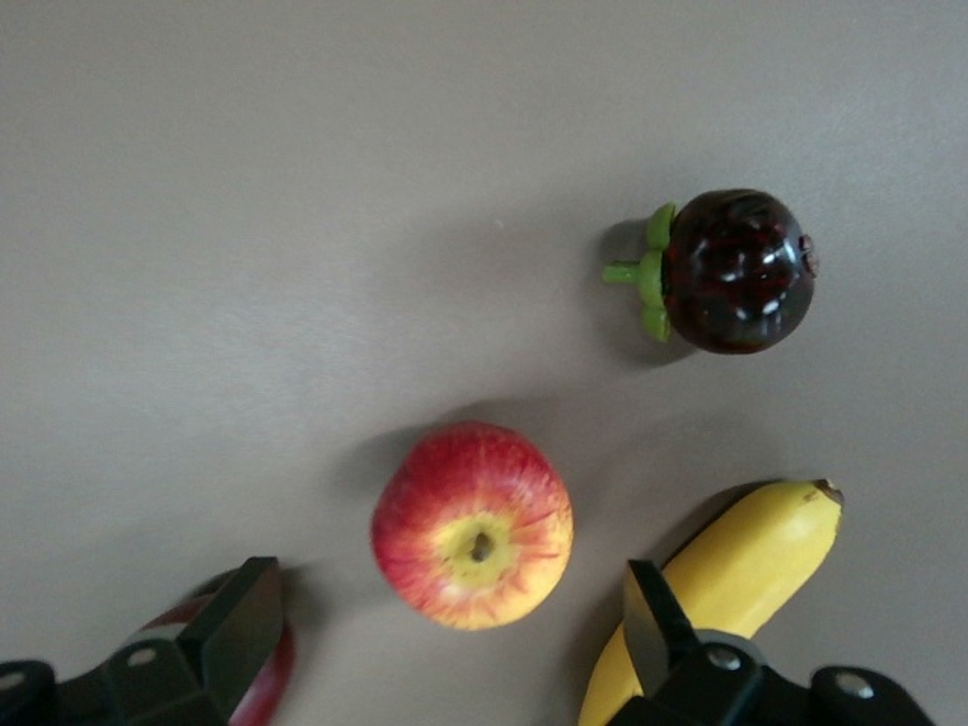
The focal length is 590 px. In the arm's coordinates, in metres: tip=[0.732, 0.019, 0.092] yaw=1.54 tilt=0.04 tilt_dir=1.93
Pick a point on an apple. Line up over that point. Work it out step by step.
Apple: pixel (472, 530)
Going straight down, the gripper lands at: (454, 546)
Gap right in the image: about 0.007 m
Gap up in the image: about 0.005 m
Image right, in the arm's axes = (cos(yaw), sin(yaw)) = (cos(1.54), sin(1.54)) = (0.031, 1.000)
Image up, in the arm's axes = (-sin(yaw), cos(yaw)) = (-1.000, 0.031)
Move = gap right * image right + gap up * image up = 0.007 * (0.031, 1.000) + 0.005 * (-1.000, 0.031) = (-0.005, 0.007) m
Target = tip + move = (0.732, 0.019) + (-0.005, 0.007) = (0.727, 0.026) m
Length of the move = sqrt((-0.005)^2 + 0.007^2) = 0.009 m
Lined up to begin with (within 0.02 m)? 0.009 < 0.02, so yes
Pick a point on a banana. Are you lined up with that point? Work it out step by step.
Banana: pixel (744, 566)
Going straight down, the gripper lands at: (454, 546)
Gap right in the image: about 0.115 m
Gap up in the image: about -0.023 m
Image right, in the arm's axes = (cos(yaw), sin(yaw)) = (cos(1.54), sin(1.54)) = (0.031, 1.000)
Image up, in the arm's axes = (-sin(yaw), cos(yaw)) = (-1.000, 0.031)
Move = gap right * image right + gap up * image up = 0.115 * (0.031, 1.000) + (-0.023) * (-1.000, 0.031) = (0.027, 0.114) m
Target = tip + move = (0.732, 0.019) + (0.027, 0.114) = (0.759, 0.133) m
Length of the move = sqrt(0.027^2 + 0.114^2) = 0.117 m
Lined up (within 0.02 m)? 0.117 >= 0.02, so no
